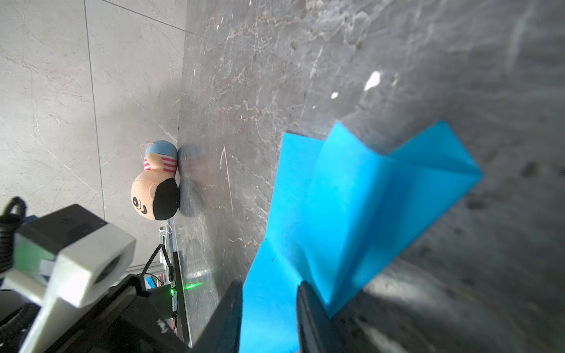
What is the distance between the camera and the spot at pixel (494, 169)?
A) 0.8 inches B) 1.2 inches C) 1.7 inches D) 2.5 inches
C) 1.7 inches
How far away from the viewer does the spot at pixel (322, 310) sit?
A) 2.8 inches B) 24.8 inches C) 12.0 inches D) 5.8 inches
A) 2.8 inches
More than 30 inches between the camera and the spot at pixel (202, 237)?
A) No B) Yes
A) No
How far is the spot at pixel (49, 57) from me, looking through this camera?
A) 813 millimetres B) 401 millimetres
B) 401 millimetres
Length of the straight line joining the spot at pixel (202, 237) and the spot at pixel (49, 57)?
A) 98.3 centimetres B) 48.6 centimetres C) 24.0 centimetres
B) 48.6 centimetres
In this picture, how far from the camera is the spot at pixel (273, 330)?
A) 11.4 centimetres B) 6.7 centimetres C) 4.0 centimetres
A) 11.4 centimetres
